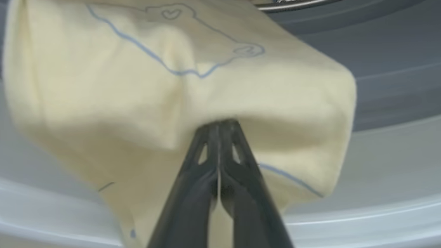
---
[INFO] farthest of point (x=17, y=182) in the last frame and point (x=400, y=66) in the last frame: Point (x=17, y=182) in the last frame
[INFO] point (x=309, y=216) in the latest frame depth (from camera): 7.2 inches
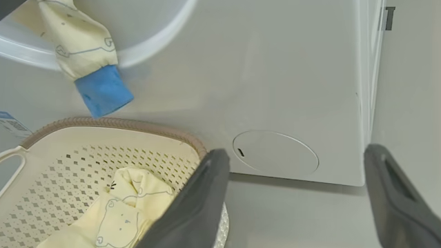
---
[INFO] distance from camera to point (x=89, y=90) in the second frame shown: 14.4 inches
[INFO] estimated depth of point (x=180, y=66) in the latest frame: 13.2 inches
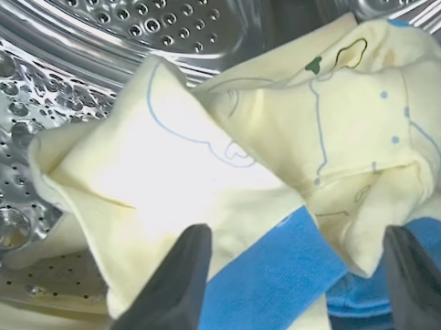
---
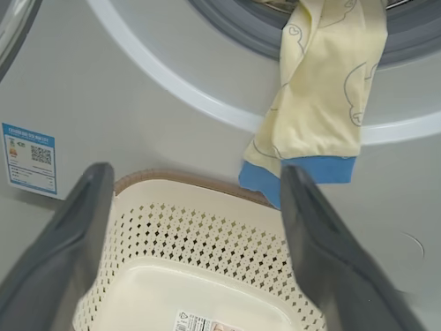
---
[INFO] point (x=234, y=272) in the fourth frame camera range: 22.5 inches
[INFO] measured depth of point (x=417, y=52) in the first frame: 4.6 inches
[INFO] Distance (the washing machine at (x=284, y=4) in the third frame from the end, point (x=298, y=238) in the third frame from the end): 12.1 inches
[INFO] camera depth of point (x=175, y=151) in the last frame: 18.9 inches
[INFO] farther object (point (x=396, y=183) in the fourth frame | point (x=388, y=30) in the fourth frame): Point (x=396, y=183) in the fourth frame
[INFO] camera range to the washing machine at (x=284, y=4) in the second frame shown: 9.3 inches
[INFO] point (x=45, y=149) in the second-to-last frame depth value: 8.1 inches
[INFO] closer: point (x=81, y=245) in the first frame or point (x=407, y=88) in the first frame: Point (x=407, y=88) in the first frame
